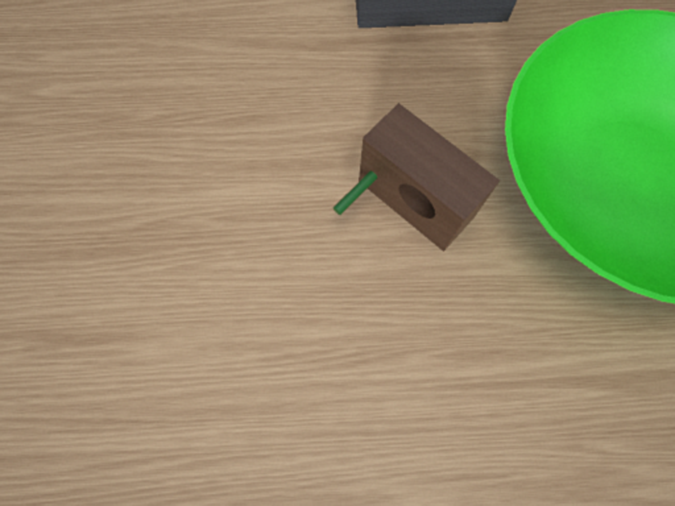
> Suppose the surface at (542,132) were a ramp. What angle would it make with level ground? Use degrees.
35°
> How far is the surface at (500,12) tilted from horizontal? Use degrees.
90°
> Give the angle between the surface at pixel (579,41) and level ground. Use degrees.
58°
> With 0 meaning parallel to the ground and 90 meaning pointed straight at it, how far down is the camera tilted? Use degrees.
72°
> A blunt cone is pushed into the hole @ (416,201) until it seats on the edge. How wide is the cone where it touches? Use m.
0.024 m
